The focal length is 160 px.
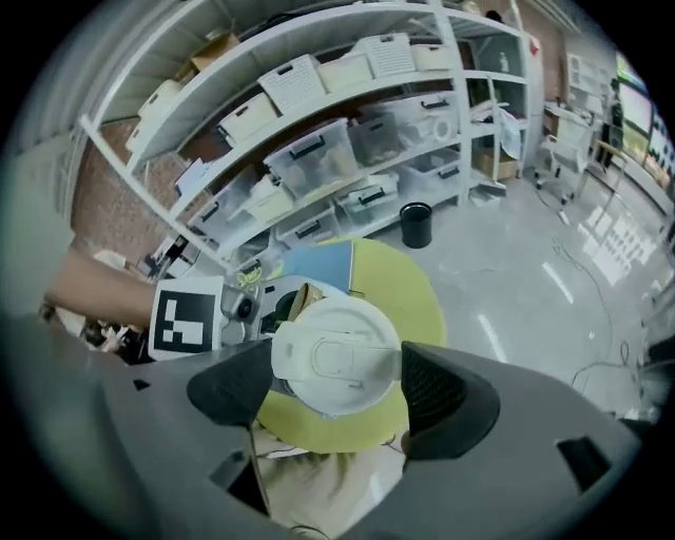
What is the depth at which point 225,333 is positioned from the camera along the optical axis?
11.9 centimetres

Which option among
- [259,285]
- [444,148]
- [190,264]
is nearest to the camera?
[259,285]

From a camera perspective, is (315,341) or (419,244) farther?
(419,244)

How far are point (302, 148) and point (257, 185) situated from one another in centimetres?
41.7

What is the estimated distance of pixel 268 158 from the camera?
0.620 meters

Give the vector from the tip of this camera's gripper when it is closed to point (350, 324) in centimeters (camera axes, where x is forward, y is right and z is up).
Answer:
(0.3, 1.6, 1.2)

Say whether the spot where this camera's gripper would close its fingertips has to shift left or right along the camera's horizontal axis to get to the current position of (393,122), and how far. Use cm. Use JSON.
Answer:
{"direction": "right", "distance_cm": 29.5}

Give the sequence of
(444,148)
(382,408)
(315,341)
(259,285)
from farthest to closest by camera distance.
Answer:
(444,148), (382,408), (259,285), (315,341)

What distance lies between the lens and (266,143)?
3.380 feet

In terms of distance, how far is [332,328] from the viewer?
0.359 ft

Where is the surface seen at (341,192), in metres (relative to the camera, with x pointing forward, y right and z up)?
(0.965, 0.023, 0.476)

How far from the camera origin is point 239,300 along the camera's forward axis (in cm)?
12.4

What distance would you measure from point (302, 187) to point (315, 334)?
2.839ft

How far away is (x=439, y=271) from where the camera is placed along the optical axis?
962 millimetres

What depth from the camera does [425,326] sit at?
0.251 m

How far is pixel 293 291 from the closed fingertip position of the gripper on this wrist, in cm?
7.6

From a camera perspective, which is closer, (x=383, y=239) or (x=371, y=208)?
(x=371, y=208)

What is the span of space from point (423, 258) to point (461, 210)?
24.67 inches

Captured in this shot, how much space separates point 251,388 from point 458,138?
1371mm

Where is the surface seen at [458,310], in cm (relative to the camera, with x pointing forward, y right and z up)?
(79.8, 71.6, -26.0)

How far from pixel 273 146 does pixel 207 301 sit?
1440 millimetres

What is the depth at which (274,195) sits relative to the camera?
780 millimetres

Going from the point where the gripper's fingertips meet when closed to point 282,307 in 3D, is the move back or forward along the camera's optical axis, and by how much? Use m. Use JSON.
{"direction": "forward", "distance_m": 0.056}

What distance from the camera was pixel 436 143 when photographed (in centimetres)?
72.1

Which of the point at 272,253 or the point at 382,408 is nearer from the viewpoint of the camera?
the point at 382,408

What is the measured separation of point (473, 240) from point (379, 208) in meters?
0.747

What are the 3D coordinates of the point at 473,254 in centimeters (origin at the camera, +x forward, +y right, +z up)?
(91.6, 94.5, 8.5)
